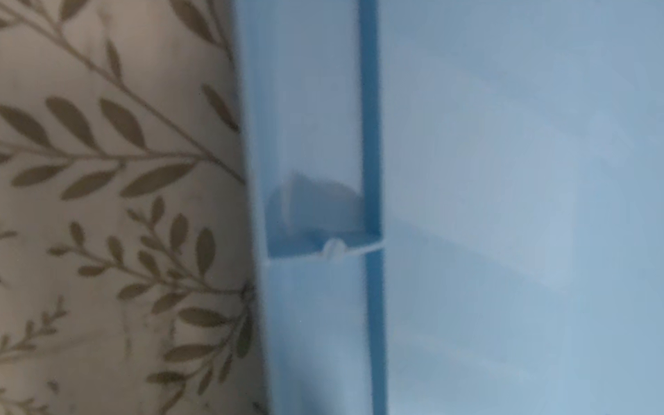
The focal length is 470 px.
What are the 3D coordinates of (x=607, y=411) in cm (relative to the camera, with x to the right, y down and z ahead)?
(6.5, 4.5, 11.0)

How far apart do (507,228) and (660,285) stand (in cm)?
4.4

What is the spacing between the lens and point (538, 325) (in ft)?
0.33

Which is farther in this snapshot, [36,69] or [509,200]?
[509,200]

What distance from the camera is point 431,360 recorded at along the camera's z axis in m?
0.09

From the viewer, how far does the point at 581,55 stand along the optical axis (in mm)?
94

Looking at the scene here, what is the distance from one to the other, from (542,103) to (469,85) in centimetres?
1.6

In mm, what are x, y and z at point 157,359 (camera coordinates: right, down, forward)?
(-31, 26, 79)

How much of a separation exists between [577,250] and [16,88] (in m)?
0.10

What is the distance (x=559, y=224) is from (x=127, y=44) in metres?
0.09

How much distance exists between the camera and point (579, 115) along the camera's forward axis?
95mm

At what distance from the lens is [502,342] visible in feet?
0.32

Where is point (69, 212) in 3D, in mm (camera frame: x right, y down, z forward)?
(-42, 1, 72)

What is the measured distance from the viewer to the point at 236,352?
0.08m

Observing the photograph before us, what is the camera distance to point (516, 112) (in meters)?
0.09

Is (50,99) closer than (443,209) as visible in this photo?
Yes

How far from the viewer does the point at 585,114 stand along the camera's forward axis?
0.10 m

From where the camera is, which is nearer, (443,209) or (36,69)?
(36,69)

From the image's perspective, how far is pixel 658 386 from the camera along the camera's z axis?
0.11 metres

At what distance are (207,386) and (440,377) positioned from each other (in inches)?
1.86

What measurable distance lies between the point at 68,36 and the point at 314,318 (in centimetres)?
5.8
